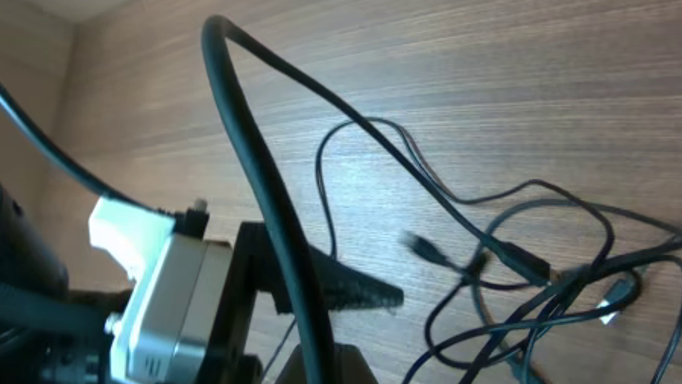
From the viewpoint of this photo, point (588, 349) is 13.1 inches away.
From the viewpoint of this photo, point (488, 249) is 15.2 inches away.
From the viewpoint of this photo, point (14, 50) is 33.9 inches away.
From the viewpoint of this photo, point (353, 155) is 19.0 inches away.
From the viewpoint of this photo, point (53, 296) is 8.6 inches away.
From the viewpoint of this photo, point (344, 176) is 19.0 inches away.
